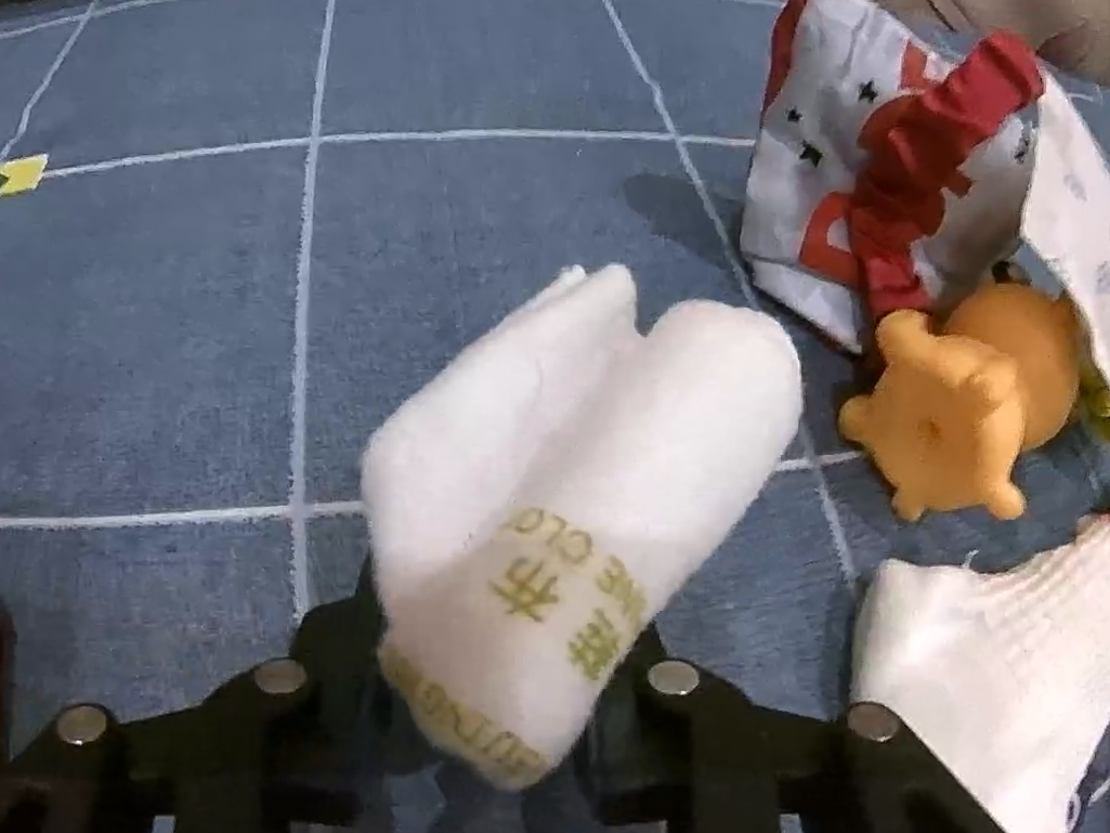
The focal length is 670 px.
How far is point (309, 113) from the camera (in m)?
0.211
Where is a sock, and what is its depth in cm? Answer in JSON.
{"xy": [1006, 672], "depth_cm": 9.4}
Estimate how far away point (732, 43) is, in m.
0.264
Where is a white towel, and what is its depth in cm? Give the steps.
Location: (573, 466)
Edges: (417, 394), (678, 586)
Size in the image = sqrt((678 - 417)^2 + (586 - 394)^2) = 324 px
Real size ≈ 4.6 cm
Depth = focal length * real size / size in the image = 670 * 4.6 / 324 = 9.5 cm
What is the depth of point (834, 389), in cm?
16.6
